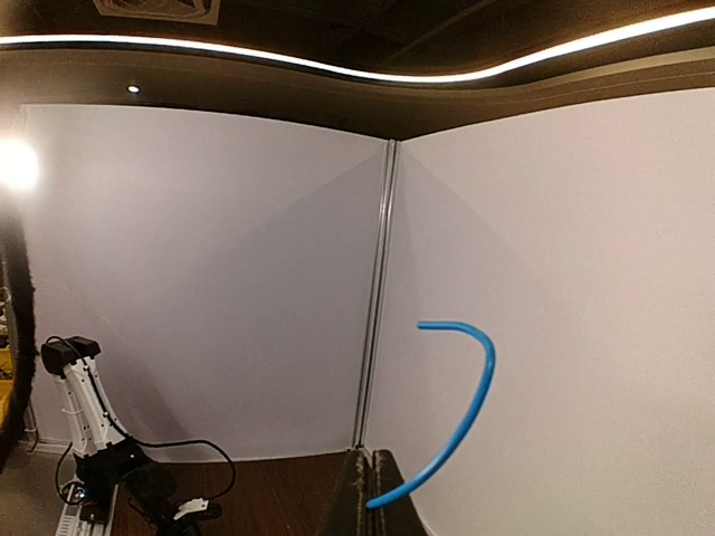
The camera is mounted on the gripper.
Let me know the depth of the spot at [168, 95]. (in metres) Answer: 2.87 m
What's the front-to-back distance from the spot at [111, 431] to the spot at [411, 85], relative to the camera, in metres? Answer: 2.56 m
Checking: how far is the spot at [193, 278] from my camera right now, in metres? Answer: 0.88 m
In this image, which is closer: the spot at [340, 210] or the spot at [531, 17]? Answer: the spot at [340, 210]
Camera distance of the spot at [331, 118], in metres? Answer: 3.38 m
